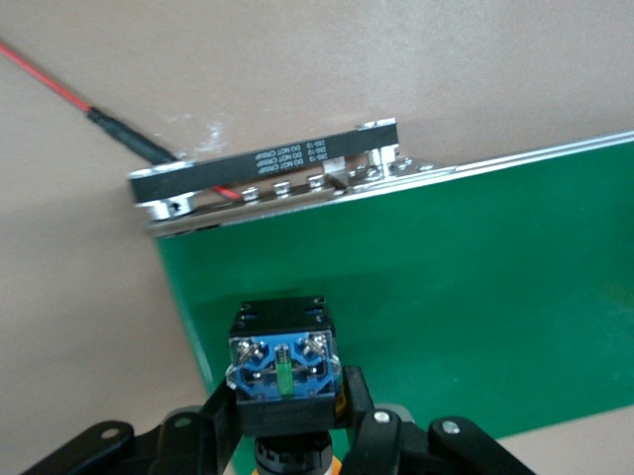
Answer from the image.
Range to the button @ [283, 361]?
Answer:
~13.0 centimetres
Range to the surface at [315, 390]?
Answer:
~13.1 centimetres
Range to the surface at [297, 289]?
Answer:
~17.2 centimetres
Range to the surface at [212, 328]?
Answer:
~17.4 centimetres
Range to the surface at [505, 67]?
Answer:
~22.2 centimetres
Range to the surface at [608, 438]?
Answer:
~32.4 centimetres
What's the depth of the surface at [379, 172] in this frame?
Answer:
~18.9 centimetres
